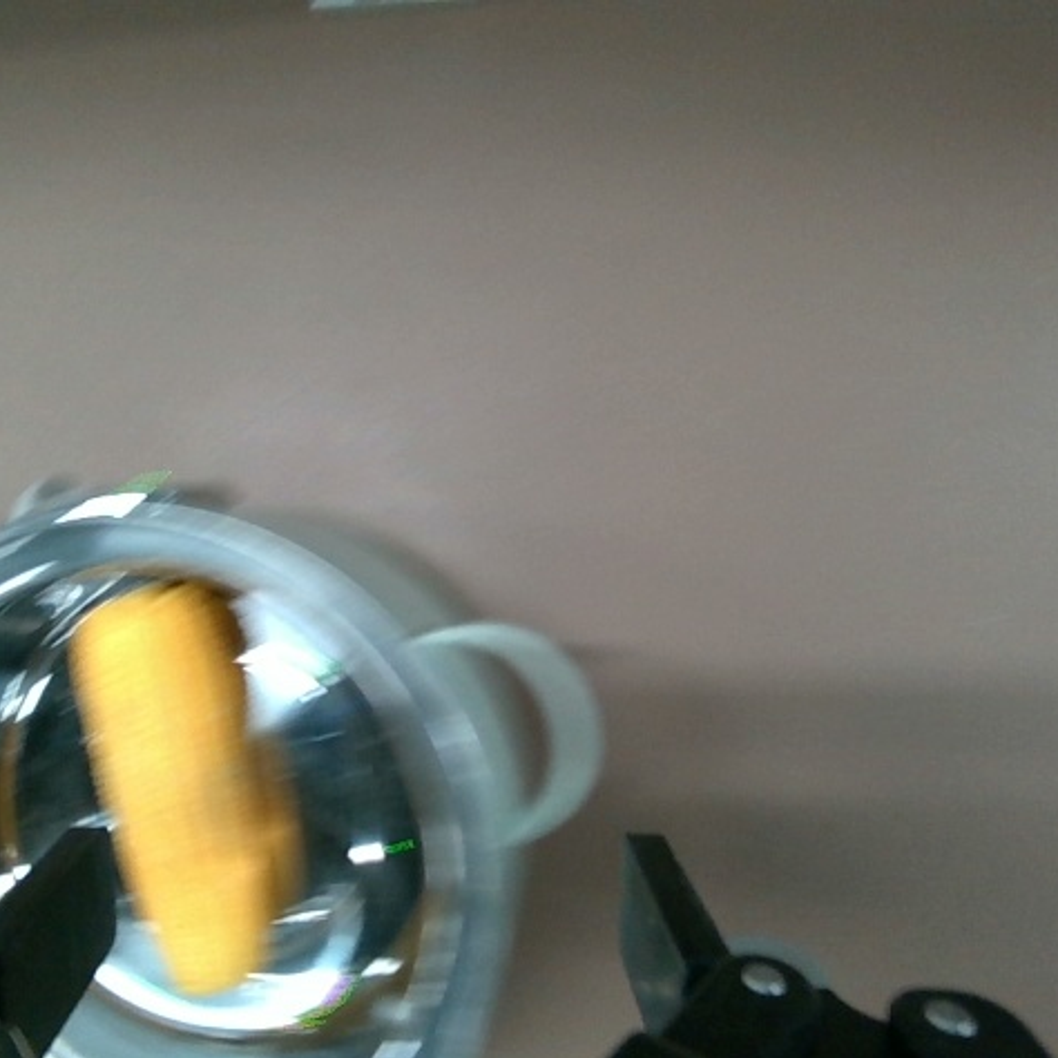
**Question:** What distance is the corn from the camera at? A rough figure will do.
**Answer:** The corn sits about 30 cm away.

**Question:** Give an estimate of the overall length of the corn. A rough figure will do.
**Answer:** I'd say 14 cm.

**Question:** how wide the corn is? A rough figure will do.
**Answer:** Around 6 cm, I'd say.

